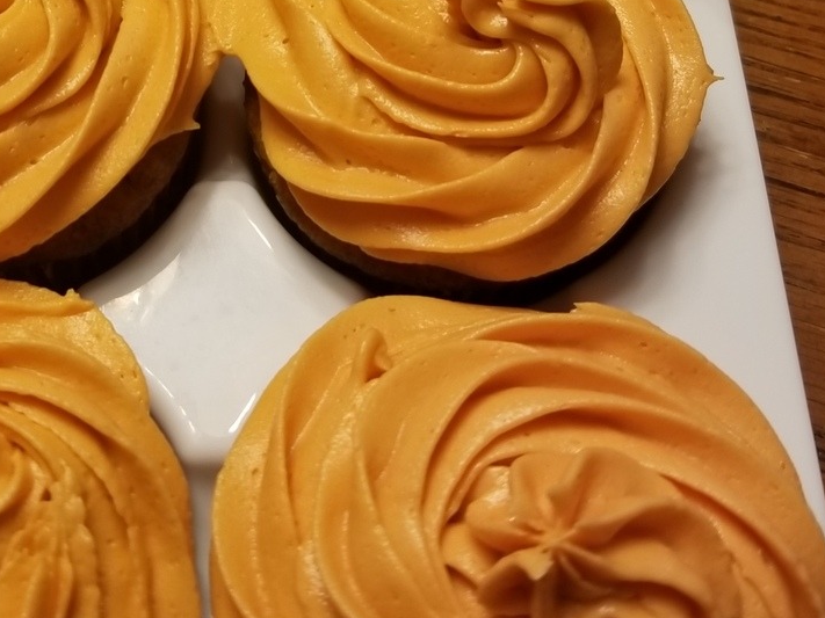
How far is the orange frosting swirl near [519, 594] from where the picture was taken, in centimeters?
About 27.2 cm from the camera.

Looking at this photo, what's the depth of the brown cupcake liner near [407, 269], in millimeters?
310 mm.

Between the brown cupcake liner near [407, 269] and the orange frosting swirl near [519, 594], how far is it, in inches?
Roughly 2.0 in.

